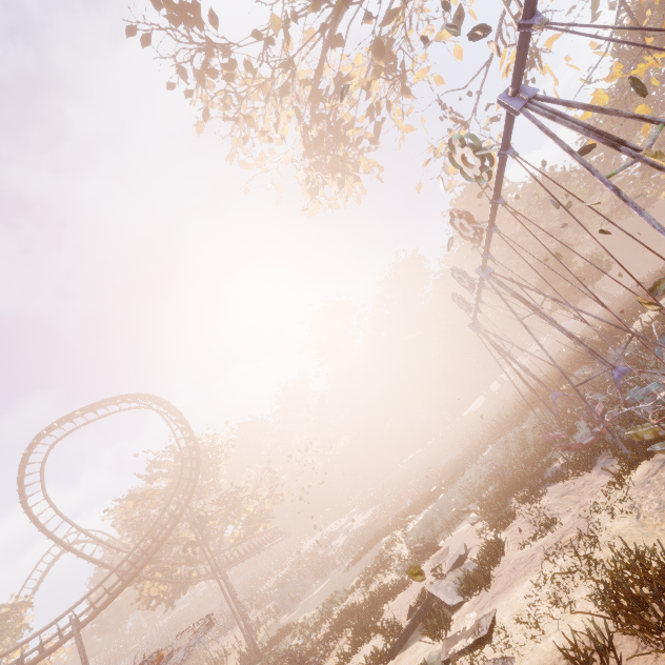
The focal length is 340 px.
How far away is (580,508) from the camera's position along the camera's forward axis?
8.39 m

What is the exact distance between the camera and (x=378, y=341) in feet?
231

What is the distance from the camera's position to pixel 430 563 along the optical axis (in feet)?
46.3

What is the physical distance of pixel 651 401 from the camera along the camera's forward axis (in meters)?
9.92

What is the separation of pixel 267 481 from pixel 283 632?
16420 millimetres

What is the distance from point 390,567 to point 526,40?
20245 mm

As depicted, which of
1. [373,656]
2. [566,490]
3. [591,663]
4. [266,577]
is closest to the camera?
[591,663]

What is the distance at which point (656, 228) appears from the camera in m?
4.02

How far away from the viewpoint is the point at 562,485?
11.1 metres

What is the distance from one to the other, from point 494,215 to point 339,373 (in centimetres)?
6113

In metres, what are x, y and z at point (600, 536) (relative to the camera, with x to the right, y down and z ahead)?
(5.42, 4.13, 6.79)

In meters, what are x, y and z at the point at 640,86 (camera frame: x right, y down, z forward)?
(3.99, -3.19, 4.39)

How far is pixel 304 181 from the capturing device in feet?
75.3

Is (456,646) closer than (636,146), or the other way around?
(636,146)

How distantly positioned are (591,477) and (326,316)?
6842 centimetres

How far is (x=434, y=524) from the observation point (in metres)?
18.8

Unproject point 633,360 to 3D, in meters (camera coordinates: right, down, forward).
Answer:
(13.81, 1.29, 15.41)

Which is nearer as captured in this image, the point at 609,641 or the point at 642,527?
the point at 609,641

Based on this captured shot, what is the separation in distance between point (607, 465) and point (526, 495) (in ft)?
11.8

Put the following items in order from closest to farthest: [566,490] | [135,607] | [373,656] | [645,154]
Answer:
1. [645,154]
2. [373,656]
3. [566,490]
4. [135,607]

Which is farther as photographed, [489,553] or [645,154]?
[489,553]

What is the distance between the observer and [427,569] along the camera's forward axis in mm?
14104

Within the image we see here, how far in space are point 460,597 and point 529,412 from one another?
16.0 meters
